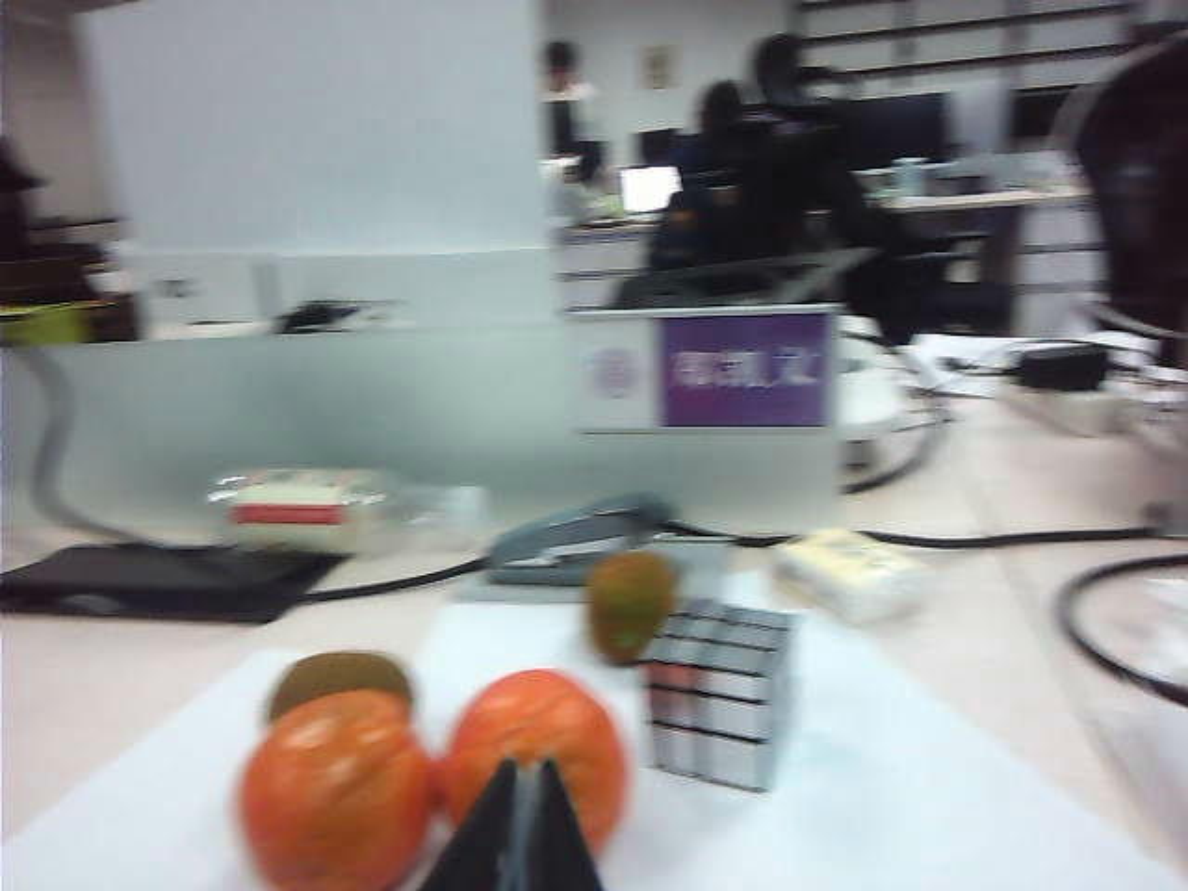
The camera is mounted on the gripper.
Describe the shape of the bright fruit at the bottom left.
Round, like a ball
Let me know the depth of the silver cube seen at x=724, y=691. Report lengths in centimetres.
36.4 centimetres
How much is the width of the silver cube seen at x=724, y=691? Report lengths in centimetres.
7.3 centimetres
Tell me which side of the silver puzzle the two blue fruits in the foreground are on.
Left, but the fruits are orange, not blue.
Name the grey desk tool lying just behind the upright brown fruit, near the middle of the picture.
A stapler
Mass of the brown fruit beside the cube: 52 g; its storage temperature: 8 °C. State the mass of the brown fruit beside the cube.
52 g
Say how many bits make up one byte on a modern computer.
Eight
